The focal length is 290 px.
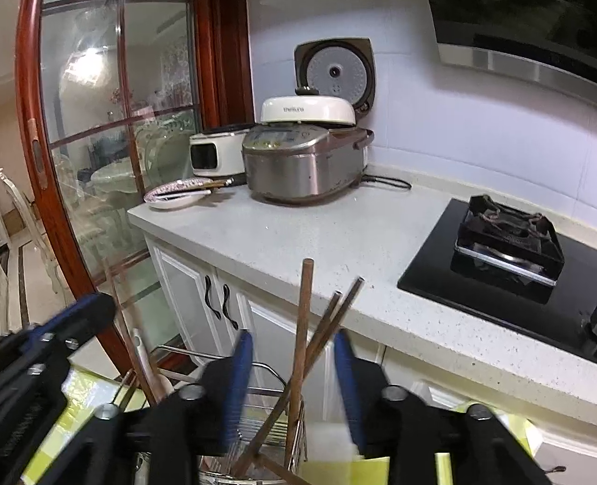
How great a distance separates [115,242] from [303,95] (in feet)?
2.580

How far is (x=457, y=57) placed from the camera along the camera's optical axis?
20.14 inches

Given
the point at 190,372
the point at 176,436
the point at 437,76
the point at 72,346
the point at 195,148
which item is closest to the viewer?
the point at 176,436

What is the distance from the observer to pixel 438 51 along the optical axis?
0.586 m

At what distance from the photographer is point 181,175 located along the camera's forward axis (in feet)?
3.463

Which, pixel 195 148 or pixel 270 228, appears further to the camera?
pixel 195 148

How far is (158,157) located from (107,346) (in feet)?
2.438

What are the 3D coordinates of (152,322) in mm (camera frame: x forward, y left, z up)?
(1112, 640, -339)

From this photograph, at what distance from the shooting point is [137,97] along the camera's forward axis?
0.792m

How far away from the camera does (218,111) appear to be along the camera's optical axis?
41.23 inches

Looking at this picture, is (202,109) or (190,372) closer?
(202,109)

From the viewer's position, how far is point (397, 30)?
0.620 metres

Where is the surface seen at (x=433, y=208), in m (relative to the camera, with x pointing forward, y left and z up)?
(0.627, -0.316, 0.084)

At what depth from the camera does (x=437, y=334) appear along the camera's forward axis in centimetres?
29.7

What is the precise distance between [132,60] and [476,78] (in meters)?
1.049

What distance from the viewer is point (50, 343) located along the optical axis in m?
0.082

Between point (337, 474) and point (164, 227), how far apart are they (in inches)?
23.53

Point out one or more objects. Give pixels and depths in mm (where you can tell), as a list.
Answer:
- chopstick (300, 334)
- stove (507, 240): 387 mm
- counter (339, 249): 481 mm
- wire utensil rack (245, 469)
- plate (175, 193): 724 mm
